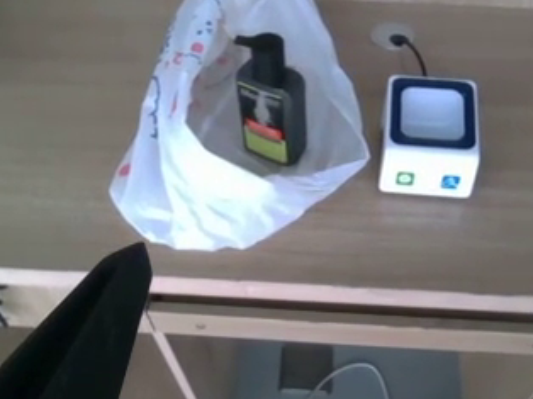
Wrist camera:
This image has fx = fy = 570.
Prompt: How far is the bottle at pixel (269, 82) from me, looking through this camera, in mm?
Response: 525 mm

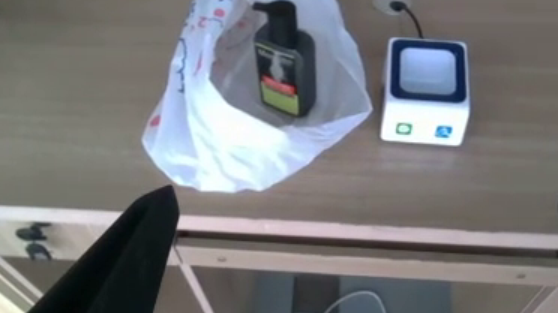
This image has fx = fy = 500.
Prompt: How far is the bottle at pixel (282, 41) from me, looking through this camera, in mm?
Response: 522 mm

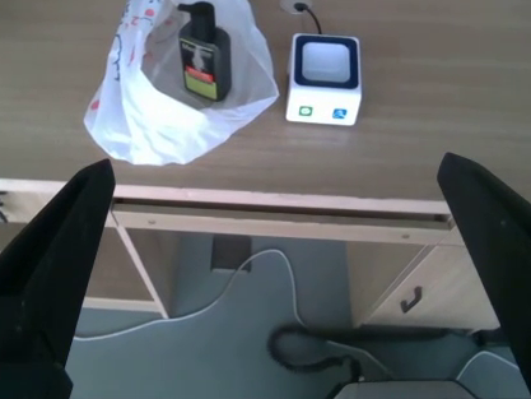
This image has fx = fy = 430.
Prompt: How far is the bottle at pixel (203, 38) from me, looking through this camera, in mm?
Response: 525 mm

